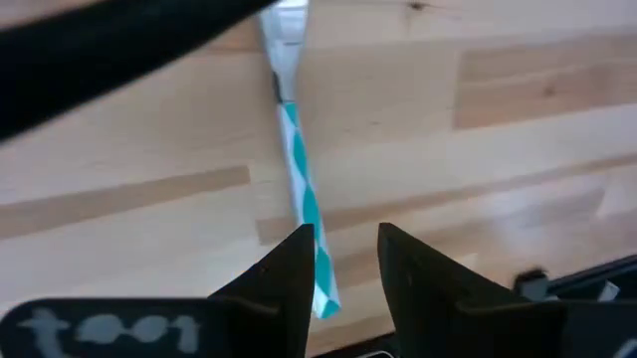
Along the tool axis, the teal-and-white striped handle @ <302, 194> sits beyond the tool tip by 1.5 in.
To center the teal-and-white striped handle @ <302, 194> on the tool axis, the gripper moves 0.7 in to the left and 0.0 in up.
